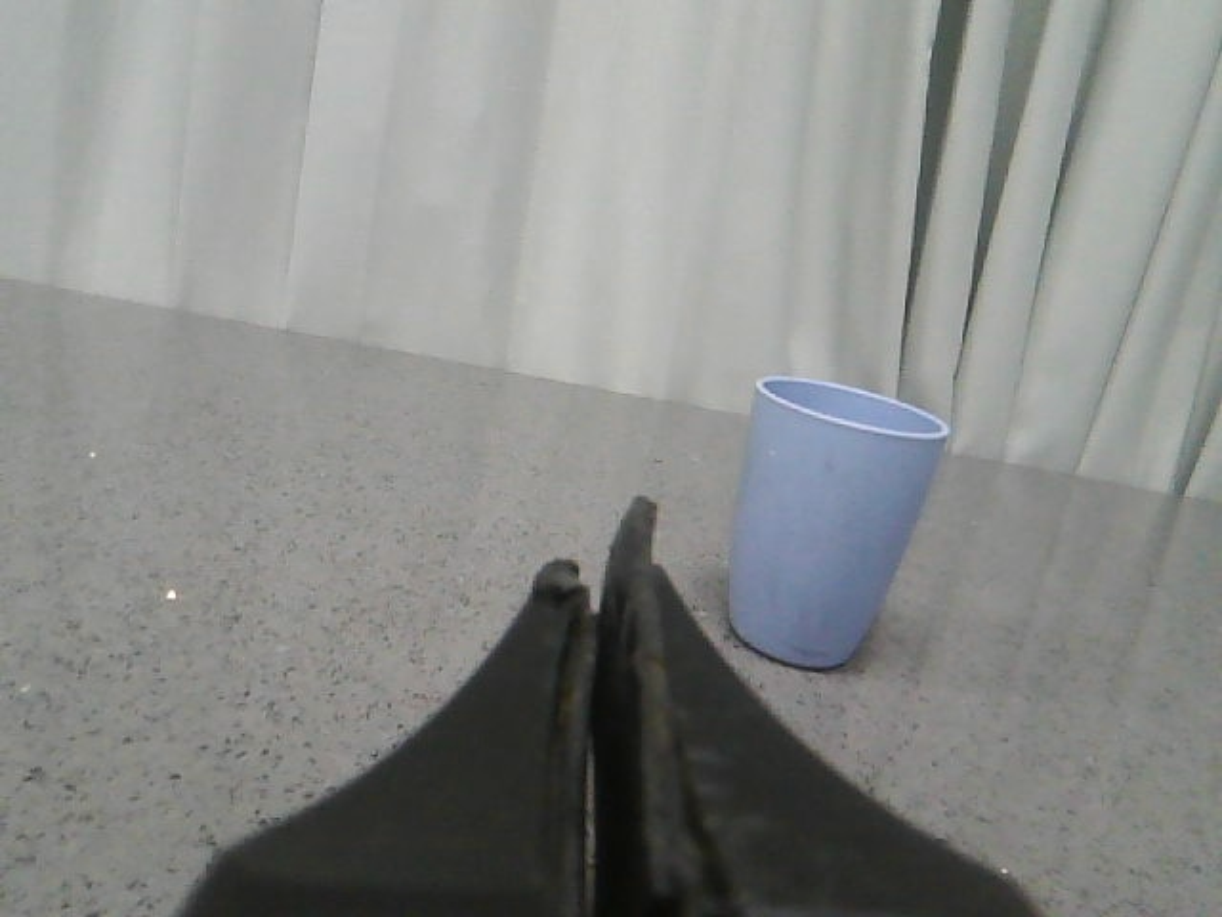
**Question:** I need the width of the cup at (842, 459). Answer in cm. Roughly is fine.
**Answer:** 7 cm

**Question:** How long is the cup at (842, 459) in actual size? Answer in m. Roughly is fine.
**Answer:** 0.12 m

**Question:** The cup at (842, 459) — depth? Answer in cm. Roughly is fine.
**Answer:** 35 cm

